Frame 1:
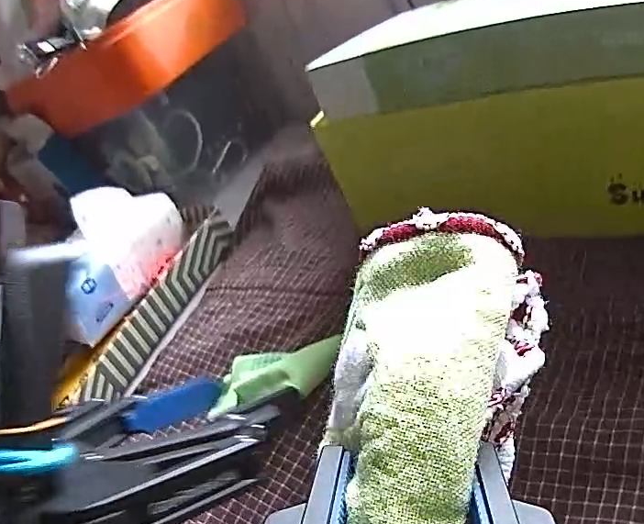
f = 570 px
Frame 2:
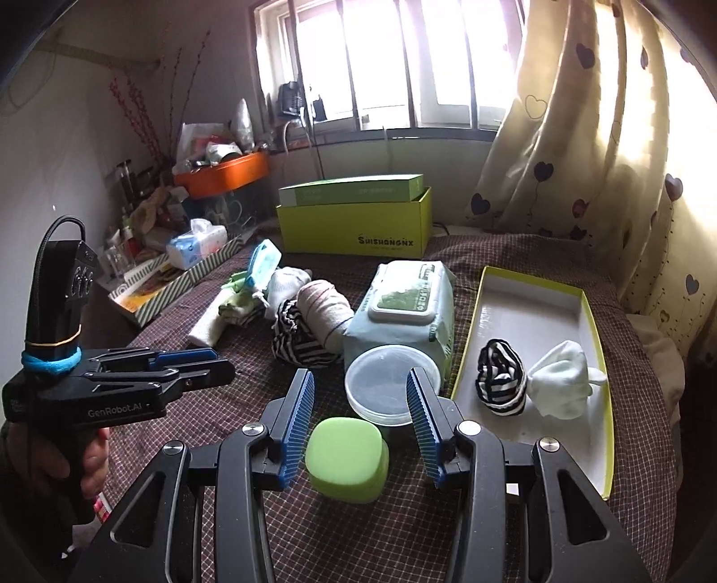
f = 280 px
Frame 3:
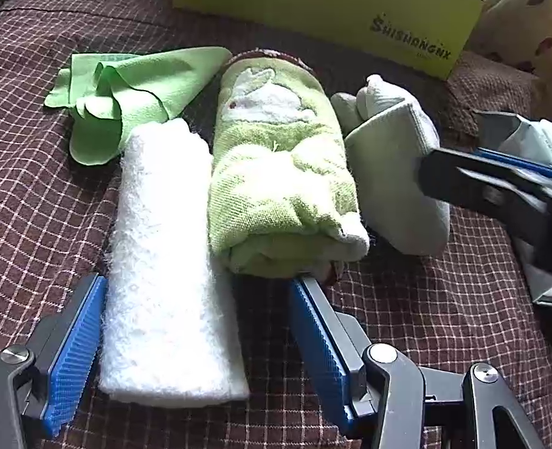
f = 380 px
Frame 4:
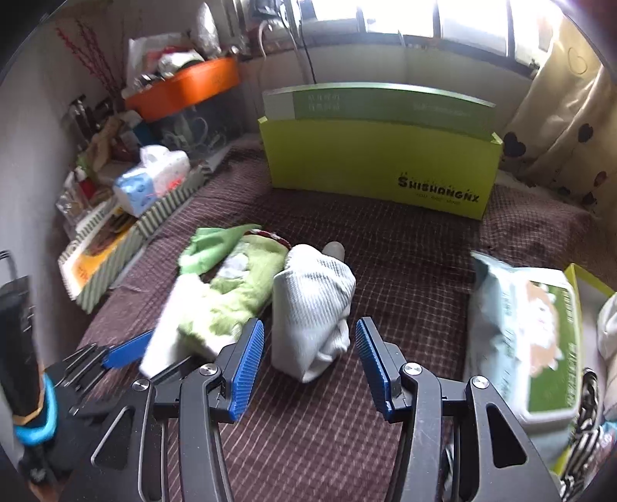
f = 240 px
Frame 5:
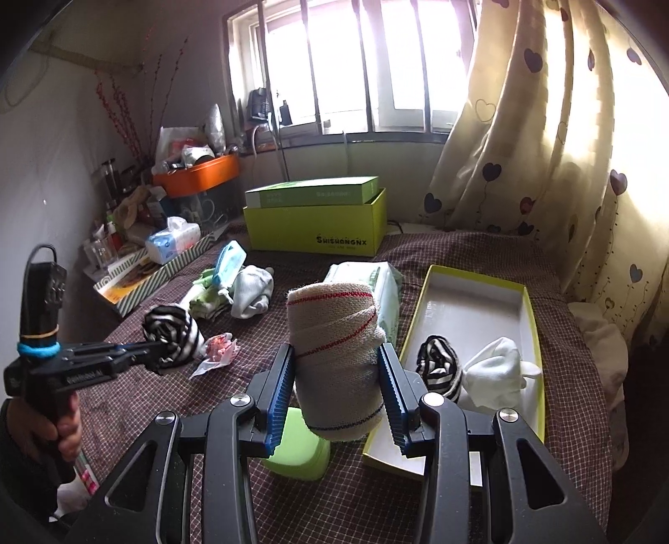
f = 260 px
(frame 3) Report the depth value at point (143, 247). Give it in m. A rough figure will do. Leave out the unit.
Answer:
0.11
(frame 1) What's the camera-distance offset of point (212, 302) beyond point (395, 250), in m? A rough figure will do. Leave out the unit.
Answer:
0.29
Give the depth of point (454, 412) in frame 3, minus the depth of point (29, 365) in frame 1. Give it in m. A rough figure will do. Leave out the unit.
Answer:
-0.09
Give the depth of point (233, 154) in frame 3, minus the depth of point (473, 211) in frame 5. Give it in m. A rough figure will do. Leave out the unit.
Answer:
-0.36
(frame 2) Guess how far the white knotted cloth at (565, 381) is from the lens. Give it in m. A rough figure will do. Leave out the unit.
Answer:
0.18
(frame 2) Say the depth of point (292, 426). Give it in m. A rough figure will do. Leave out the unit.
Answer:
0.08
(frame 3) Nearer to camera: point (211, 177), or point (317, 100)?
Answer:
point (211, 177)
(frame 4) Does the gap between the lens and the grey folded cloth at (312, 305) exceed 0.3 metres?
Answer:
no
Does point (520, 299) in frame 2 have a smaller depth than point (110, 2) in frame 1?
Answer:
yes
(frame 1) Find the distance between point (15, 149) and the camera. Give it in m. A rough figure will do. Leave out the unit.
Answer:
0.62
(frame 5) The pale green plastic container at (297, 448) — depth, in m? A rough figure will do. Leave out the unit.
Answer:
0.15
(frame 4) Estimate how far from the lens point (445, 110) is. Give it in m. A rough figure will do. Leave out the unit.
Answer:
0.16
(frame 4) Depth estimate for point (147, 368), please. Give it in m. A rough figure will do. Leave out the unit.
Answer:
0.15
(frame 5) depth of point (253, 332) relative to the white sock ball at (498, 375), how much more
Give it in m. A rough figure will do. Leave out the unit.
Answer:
0.15
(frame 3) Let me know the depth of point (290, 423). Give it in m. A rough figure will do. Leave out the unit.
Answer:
0.12
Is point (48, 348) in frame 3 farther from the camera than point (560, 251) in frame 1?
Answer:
no
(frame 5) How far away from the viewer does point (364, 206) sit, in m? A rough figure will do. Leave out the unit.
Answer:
0.41
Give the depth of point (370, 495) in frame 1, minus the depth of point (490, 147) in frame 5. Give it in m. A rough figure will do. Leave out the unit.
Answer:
-0.29
